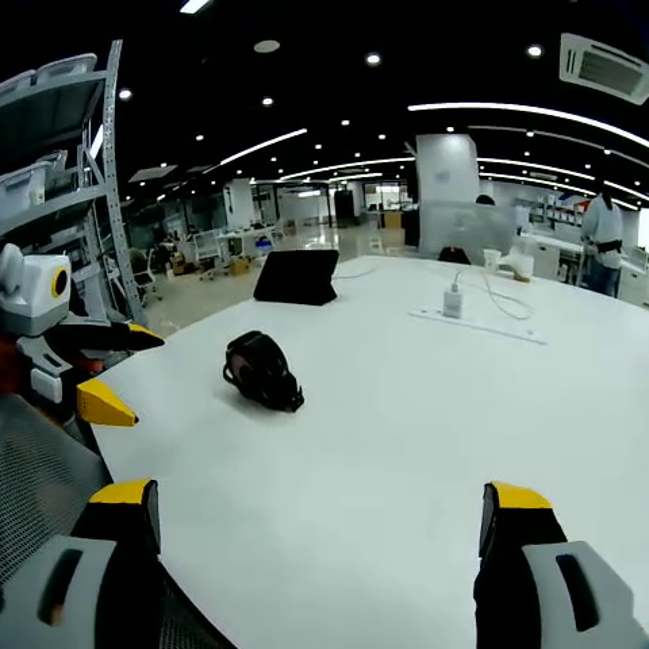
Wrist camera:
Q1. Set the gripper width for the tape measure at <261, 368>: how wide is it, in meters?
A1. About 0.115m across.

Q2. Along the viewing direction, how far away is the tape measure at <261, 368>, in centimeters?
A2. Looks like 32.5cm.

